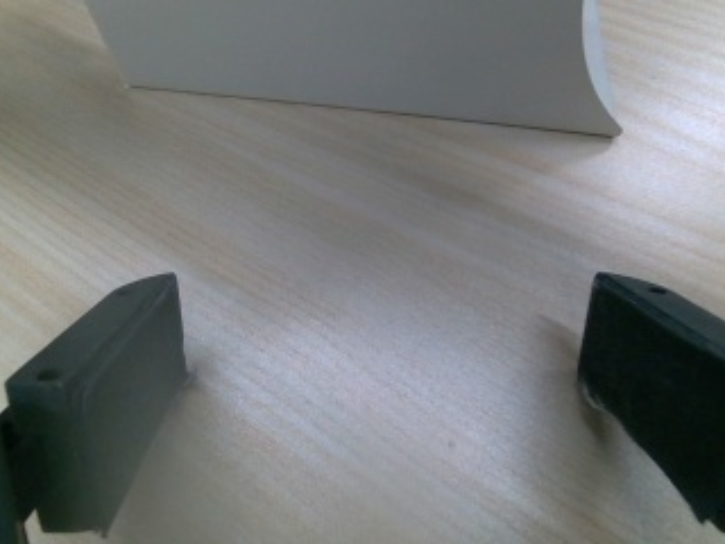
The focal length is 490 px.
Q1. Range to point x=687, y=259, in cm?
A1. Estimated at 12.0 cm.

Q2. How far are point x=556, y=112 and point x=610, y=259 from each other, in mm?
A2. Somewhere around 41 mm.

